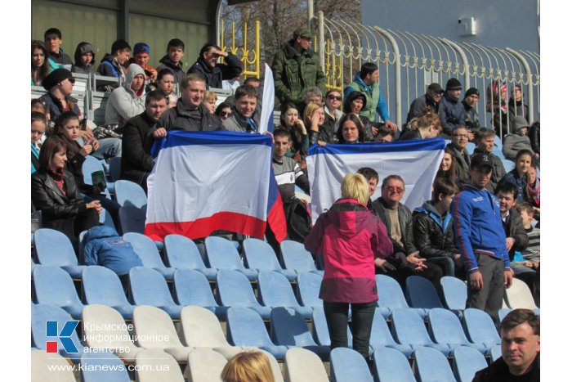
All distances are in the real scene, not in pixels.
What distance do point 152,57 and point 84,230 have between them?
14.3 metres

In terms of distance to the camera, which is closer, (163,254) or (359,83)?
(163,254)

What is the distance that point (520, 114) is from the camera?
33.6 m

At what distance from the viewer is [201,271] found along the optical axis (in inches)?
701

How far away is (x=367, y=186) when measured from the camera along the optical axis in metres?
16.5

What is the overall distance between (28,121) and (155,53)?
17.5 meters

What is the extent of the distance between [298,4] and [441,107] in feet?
128

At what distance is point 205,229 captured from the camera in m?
19.8

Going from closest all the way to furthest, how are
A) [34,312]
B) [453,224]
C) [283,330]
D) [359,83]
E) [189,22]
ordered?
[34,312] → [283,330] → [453,224] → [359,83] → [189,22]

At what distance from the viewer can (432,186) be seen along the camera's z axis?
72.3ft

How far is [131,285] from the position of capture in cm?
1625

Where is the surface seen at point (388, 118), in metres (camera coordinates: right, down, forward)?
(1.27, -0.90, 28.22)

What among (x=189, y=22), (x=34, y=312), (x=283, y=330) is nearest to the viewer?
(x=34, y=312)

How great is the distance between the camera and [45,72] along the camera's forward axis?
23875 millimetres

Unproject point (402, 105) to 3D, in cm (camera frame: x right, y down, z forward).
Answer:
(191, -141, 3734)

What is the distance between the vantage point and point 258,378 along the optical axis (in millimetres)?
10898

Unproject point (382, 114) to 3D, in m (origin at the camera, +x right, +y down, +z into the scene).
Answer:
(1.19, -0.94, 27.86)

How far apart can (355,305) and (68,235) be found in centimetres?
300

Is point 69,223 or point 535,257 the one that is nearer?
point 69,223

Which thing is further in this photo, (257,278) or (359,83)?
(359,83)

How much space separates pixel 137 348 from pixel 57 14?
16.4m

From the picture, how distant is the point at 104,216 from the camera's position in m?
19.1

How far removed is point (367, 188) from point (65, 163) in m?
3.84
